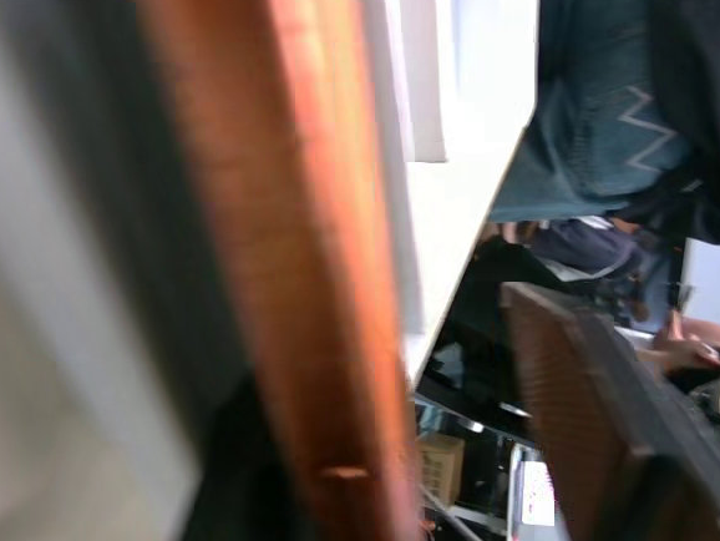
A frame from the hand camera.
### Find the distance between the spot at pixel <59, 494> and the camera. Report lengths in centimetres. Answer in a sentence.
From where the picture was taken, the spot at pixel <59, 494> is about 9 cm away.

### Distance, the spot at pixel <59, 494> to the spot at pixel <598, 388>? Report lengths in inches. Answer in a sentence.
The segment joining the spot at pixel <59, 494> and the spot at pixel <598, 388> has a length of 4 in.

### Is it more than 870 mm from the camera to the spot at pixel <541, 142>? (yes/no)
no

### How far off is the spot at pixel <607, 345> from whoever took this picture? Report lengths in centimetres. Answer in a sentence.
The estimated depth of the spot at pixel <607, 345> from the camera is 7 cm.

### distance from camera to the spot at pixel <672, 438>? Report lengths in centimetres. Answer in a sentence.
From where the picture was taken, the spot at pixel <672, 438> is about 6 cm away.

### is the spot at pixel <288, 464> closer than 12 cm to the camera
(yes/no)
yes

